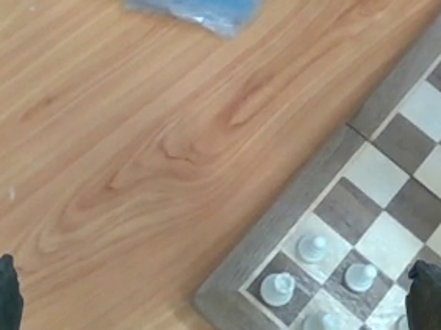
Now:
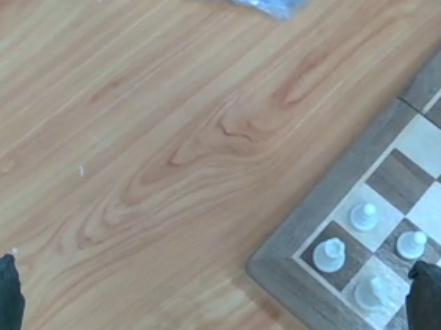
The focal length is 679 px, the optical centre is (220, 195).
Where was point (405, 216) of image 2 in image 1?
[354, 247]
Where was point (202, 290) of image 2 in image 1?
[143, 323]
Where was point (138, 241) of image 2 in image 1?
[74, 271]
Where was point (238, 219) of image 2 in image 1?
[181, 248]
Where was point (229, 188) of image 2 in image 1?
[171, 215]
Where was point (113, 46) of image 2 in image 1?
[47, 59]
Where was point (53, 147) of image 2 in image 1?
out of view
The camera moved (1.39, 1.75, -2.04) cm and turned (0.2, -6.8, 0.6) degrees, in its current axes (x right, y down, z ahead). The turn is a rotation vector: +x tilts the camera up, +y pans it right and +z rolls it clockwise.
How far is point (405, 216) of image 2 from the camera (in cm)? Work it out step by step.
In image 1: (354, 247)
Lens distortion: small
Without the rotation = (354, 247) rotated by (-0.2, 6.8, -0.6) degrees = (441, 249)
Disparity in x = 441 − 405 = 36 px
Pixels from centre = 441 − 220 = 221 px
Depth = (focal length × move right − pixels from centre × move ahead) ÷ disparity = (679 × 1.39 − 221 × (-2.04)) ÷ 36 = (943.81 − (-450.84)) ÷ 36 = 1394.65 ÷ 36 = 38.7 cm
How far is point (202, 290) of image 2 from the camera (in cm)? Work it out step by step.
In image 1: (143, 323)
Lens distortion: small
Without the rotation = (143, 323) rotated by (-0.2, 6.8, -0.6) degrees = (225, 325)
Disparity in y = 325 − 290 = 35 px
Pixels from centre = 325 − 195 = 130 px
Depth = (focal length × move down − pixels from centre × move ahead) ÷ disparity = (679 × 1.75 − 130 × (-2.04)) ÷ 35 = (1188.25 − (-265.2)) ÷ 35 = 1453.45 ÷ 35 = 41.5 cm
